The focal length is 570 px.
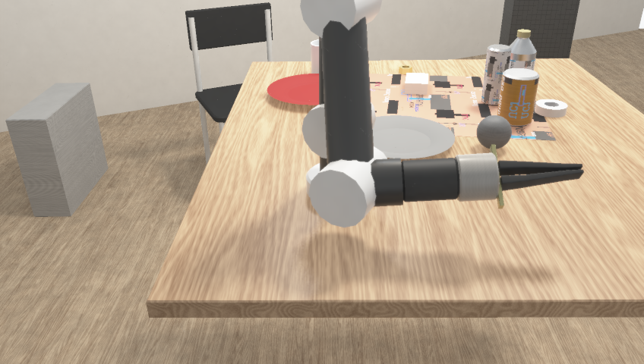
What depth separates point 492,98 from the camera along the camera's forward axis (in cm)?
132.7

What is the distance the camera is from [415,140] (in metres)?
1.159

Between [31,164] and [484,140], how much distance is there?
85.29 inches

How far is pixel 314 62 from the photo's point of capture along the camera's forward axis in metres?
1.535

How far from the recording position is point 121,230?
256.6 cm

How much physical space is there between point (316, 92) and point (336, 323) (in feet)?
3.041

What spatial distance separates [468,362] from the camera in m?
1.833

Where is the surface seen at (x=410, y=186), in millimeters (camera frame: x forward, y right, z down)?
(772, 120, 6)

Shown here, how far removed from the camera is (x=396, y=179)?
76.9 centimetres

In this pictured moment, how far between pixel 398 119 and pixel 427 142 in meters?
0.115

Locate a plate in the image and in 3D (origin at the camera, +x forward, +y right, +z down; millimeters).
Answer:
(410, 136), at (1177, 183, -94)

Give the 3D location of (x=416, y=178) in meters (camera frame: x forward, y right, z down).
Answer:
(0.770, 0.128, -0.005)

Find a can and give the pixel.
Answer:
(518, 95)

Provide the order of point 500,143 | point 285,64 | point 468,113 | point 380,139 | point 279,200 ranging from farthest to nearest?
1. point 285,64
2. point 468,113
3. point 380,139
4. point 500,143
5. point 279,200

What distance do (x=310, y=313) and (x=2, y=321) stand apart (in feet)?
5.769

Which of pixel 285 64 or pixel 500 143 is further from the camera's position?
pixel 285 64

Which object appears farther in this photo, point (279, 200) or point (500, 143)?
point (500, 143)

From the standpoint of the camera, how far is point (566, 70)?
62.01 inches

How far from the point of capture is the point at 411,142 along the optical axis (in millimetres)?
1153
